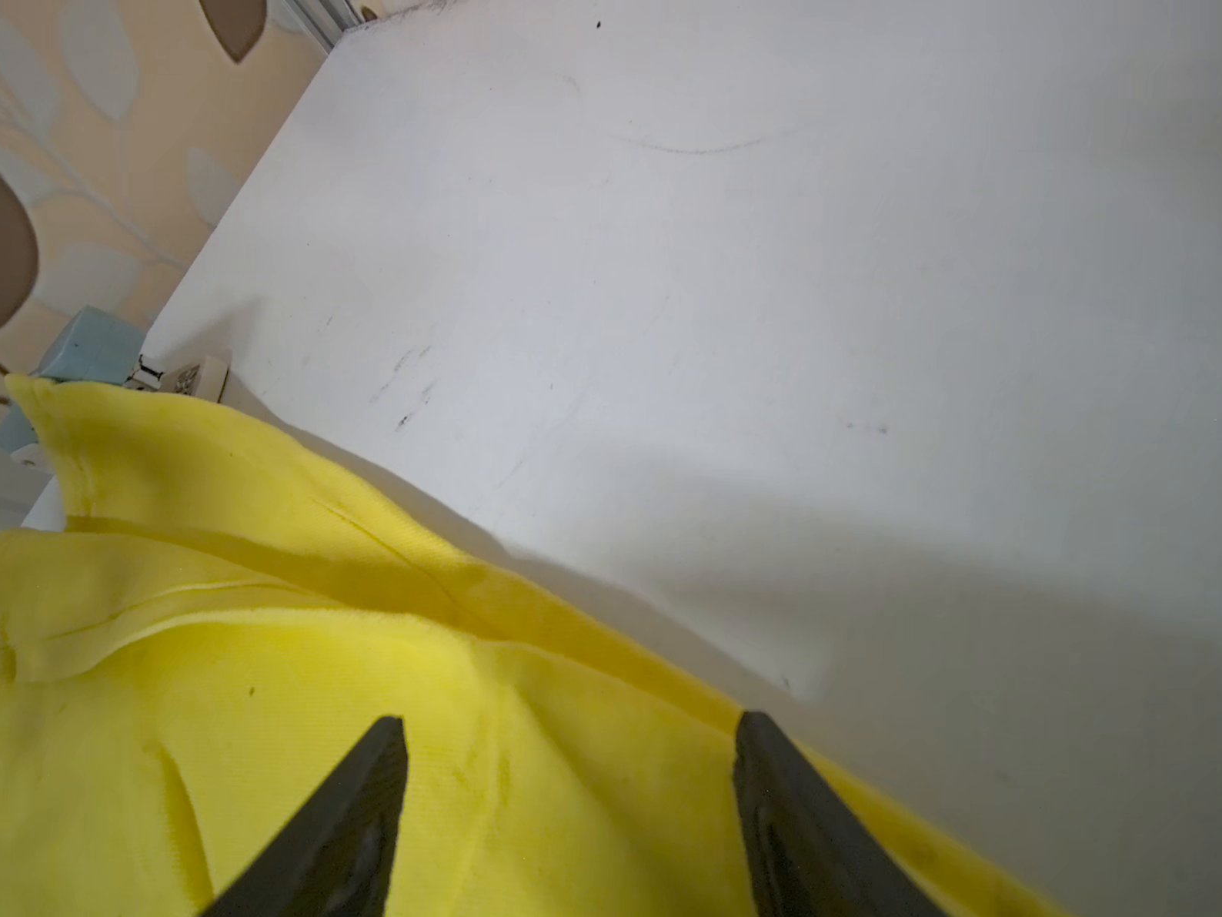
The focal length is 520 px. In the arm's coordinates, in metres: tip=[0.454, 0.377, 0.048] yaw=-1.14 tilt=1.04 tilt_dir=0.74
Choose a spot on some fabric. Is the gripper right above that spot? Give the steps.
Fabric: at (195, 640)
Going straight down, the gripper lands at: (617, 752)
Offset right in the picture ≈ -0.172 m
Offset up in the picture ≈ 0.034 m
Picture right, in the arm's axes = (cos(yaw), sin(yaw)) = (cos(-1.14), sin(-1.14)) = (0.418, -0.909)
Picture up, in the arm's axes = (-sin(yaw), cos(yaw)) = (0.909, 0.418)
Move = offset right × picture right + offset up × picture up = -0.172 × (0.418, -0.909) + 0.034 × (0.909, 0.418) = (-0.041, 0.171) m
Target = tip + move = (0.454, 0.377) + (-0.041, 0.171) = (0.413, 0.548) m
Length of the move = √((-0.041)² + 0.171²) = 0.176 m
Lined up (within 0.02 m)? 0.176 ≥ 0.02, so no
